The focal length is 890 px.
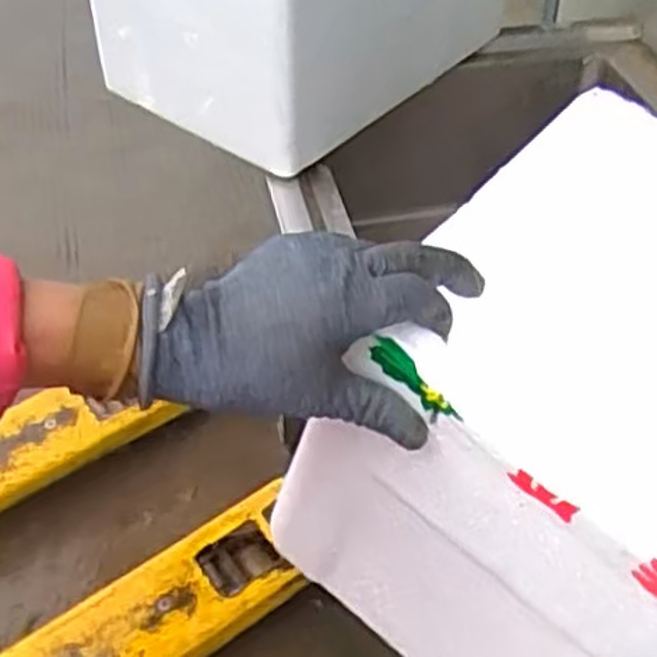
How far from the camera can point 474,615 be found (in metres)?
0.49

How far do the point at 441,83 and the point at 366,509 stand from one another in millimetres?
690

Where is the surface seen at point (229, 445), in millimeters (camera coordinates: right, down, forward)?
(-161, 188, 1490)

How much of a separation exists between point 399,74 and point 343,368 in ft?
2.19

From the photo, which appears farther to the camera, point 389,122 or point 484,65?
point 484,65

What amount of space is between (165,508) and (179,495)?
2.8 cm

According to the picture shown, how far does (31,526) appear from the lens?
1.44m

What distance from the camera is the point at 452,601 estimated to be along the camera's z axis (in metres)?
0.49

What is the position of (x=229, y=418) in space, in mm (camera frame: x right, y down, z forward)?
(-163, 147, 1510)

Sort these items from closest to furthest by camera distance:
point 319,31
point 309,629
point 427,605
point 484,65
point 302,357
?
1. point 302,357
2. point 427,605
3. point 319,31
4. point 484,65
5. point 309,629

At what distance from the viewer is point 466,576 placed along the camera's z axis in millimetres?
467

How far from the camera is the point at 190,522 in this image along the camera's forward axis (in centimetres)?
143.0

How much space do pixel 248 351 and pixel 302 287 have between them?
37 mm

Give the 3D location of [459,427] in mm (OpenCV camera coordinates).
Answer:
(58, 43, 401)

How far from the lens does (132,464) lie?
1511 millimetres

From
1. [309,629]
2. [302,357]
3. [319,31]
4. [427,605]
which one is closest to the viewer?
[302,357]

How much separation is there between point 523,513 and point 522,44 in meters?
0.89

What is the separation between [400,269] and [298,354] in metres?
0.06

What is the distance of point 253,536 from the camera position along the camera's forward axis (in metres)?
1.38

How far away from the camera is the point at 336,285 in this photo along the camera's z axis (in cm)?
38.7

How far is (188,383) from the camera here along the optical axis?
389 mm

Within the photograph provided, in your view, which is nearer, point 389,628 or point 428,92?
point 389,628

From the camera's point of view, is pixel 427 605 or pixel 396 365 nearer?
pixel 396 365
